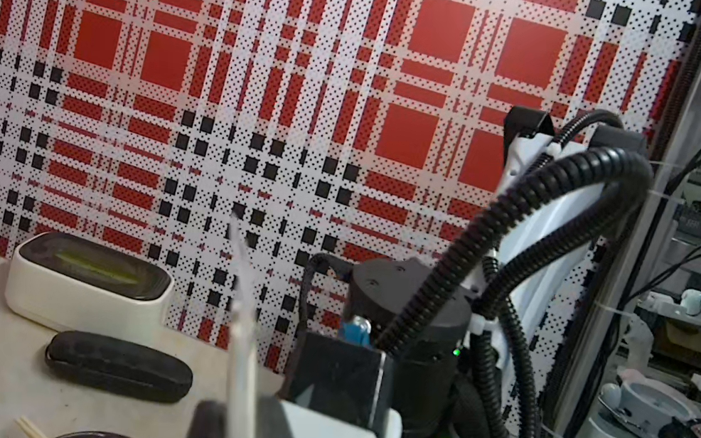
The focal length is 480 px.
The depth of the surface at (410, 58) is 66.2 centimeters.
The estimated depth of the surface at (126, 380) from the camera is 48.2 centimeters.
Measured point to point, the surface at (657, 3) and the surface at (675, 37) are 4.3 centimeters apart.
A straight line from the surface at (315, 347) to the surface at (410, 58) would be 56.4 centimeters long.
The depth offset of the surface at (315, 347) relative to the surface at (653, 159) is -52.9 centimeters.
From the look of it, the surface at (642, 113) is 69.3 centimeters from the camera.
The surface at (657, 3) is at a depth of 66.6 centimeters.
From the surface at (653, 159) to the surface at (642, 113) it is 5.5 centimeters.
